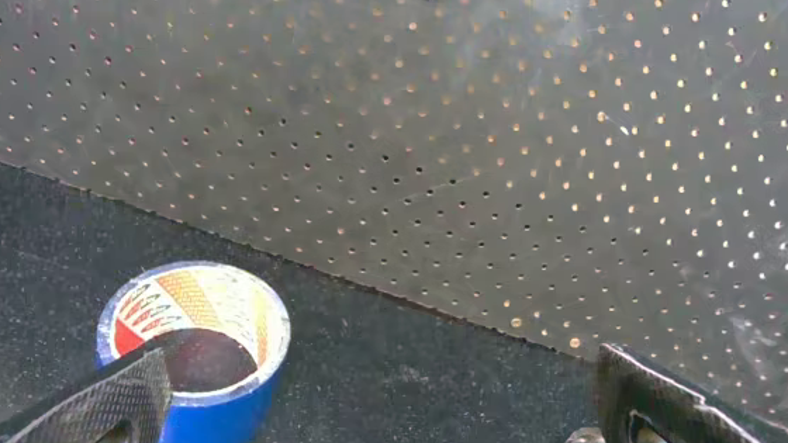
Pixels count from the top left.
### Give the distance from the end effector fingertips to the tape roll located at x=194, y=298.
Right now, the tape roll is 19.4 centimeters from the gripper tips.

